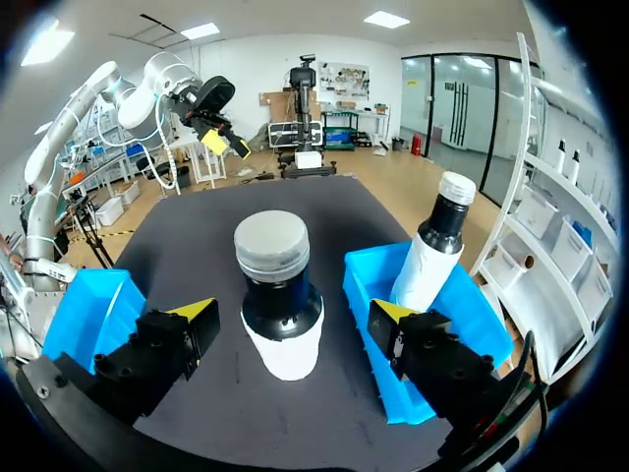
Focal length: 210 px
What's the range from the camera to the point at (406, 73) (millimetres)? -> Depth: 3097 millimetres.
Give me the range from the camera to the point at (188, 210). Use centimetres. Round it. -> Approximately 51 centimetres.
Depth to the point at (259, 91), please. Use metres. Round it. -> That's 3.18 metres.
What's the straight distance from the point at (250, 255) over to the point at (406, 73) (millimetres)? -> I'd say 5051 millimetres.
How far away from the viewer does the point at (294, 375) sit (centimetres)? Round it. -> Close to 19 centimetres.
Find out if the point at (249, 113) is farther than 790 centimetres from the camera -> No
